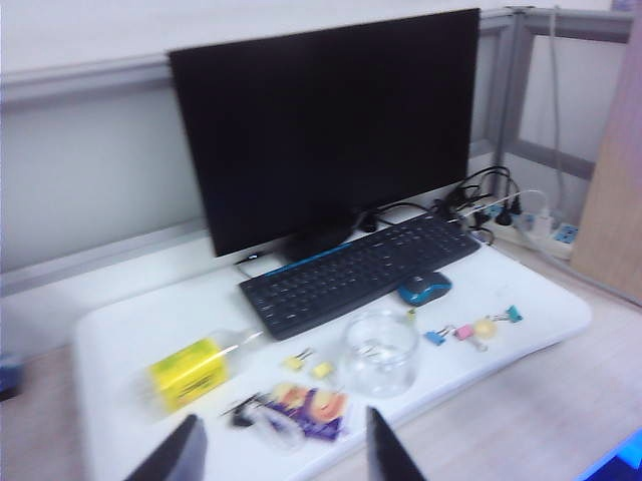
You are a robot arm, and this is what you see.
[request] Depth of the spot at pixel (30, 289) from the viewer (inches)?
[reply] 28.7 in.
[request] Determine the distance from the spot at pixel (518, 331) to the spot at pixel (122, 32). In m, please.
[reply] approx 0.733 m
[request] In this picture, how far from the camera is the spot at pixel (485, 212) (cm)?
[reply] 103.8 cm, roughly.
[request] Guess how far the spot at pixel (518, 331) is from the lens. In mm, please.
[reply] 690 mm or so.
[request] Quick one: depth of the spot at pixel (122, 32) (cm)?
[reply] The spot at pixel (122, 32) sits about 66.7 cm away.
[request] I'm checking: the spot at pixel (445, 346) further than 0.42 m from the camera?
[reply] Yes.
